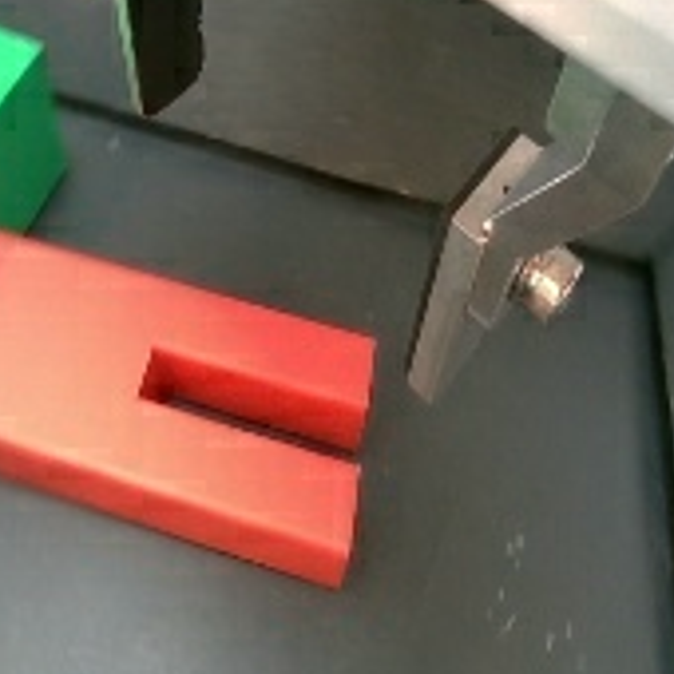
Q: Depth check: which is nearer the camera, the spot at [382, 299] or the spot at [311, 652]?
A: the spot at [311, 652]
Q: Please report the distance between the lens and the spot at [430, 446]. [cm]
A: 23.4 cm
Q: For this image, determine the depth of the spot at [307, 572]. [cm]
A: 19.8 cm
